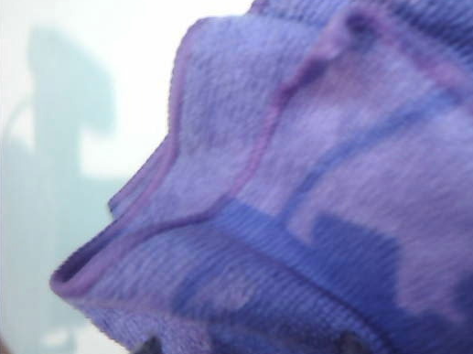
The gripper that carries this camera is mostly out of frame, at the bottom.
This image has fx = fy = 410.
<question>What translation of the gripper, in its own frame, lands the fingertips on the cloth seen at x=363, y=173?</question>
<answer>Right 26 millimeters, up 29 millimeters and forward 26 millimeters.</answer>
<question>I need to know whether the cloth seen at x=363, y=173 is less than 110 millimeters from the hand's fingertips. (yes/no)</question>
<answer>Yes.</answer>
